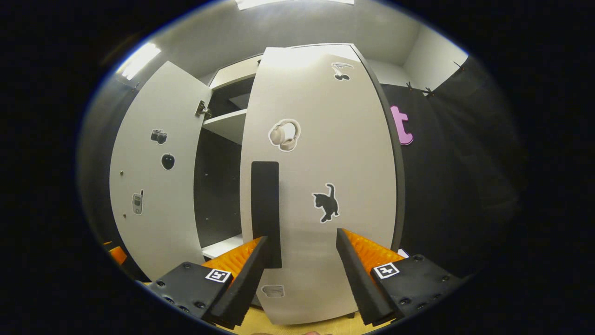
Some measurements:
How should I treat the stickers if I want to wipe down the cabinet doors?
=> Wipe gently around their edges.
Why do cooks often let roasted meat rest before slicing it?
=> Resting helps the meat hold on to its juices when it is cut.
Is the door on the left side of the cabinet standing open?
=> Yes, it's open.
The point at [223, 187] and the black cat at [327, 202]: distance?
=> approx. 17.6 inches
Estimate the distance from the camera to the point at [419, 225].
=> approx. 21.4 inches
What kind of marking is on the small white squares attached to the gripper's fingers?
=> Black symbols on white
